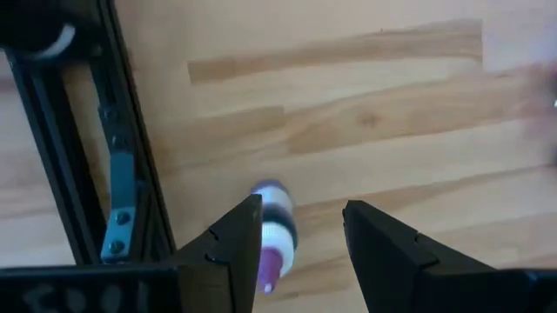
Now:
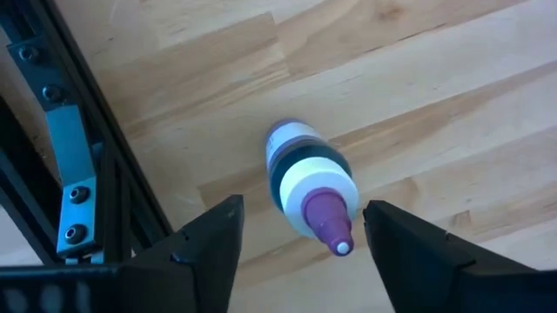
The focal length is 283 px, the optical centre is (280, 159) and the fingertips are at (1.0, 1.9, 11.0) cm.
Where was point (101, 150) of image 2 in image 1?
[142, 186]
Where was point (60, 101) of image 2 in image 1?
[122, 148]
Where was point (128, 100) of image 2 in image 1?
[166, 150]
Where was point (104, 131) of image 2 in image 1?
[146, 172]
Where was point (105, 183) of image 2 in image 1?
[140, 212]
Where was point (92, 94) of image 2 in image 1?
[143, 144]
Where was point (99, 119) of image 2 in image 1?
[144, 163]
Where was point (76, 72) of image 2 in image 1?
[136, 128]
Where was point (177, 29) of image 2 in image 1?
[213, 106]
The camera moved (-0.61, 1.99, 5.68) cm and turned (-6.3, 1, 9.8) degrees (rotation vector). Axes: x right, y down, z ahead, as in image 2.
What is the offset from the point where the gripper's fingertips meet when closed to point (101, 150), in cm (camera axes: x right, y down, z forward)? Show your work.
In image 1: (142, 186)
Lens distortion: small
Corrected for the turn = (142, 186) rotated by (6.3, -1, -9.8) degrees = (141, 179)
Shift in x = 141 - 101 = 40 px
Pixels from centre = 141 - 280 = -139 px
Depth = (focal length * move right - pixels from centre * move ahead) / shift = (283 * (-0.61) - (-139) * 5.68) / 40 = (-172.63 - (-789.52)) / 40 = 616.89 / 40 = 15.4 cm
Right of the camera ≈ -9.9 cm
Down from the camera ≈ -0.5 cm
From the fingertips = (right, down, depth) - fingertips = (-9.9, -0.5, 15.4) - (1.0, 1.9, 11.0) = (-10.9, -2.4, 4.4) cm
Between the fingers? no
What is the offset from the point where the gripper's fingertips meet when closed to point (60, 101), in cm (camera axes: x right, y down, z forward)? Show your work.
In image 1: (122, 148)
Lens distortion: small
Corrected for the turn = (122, 148) rotated by (6.3, -1, -9.8) degrees = (112, 145)
Shift in x = 112 - 60 = 52 px
Pixels from centre = 112 - 280 = -168 px
Depth = (focal length * move right - pixels from centre * move ahead) / shift = (283 * (-0.61) - (-168) * 5.68) / 52 = (-172.63 - (-954.24)) / 52 = 781.61 / 52 = 15.0 cm
Right of the camera ≈ -11.9 cm
Down from the camera ≈ -3.1 cm
From the fingertips = (right, down, depth) - fingertips = (-11.9, -3.1, 15.0) - (1.0, 1.9, 11.0) = (-12.9, -5.0, 4.0) cm
Between the fingers? no
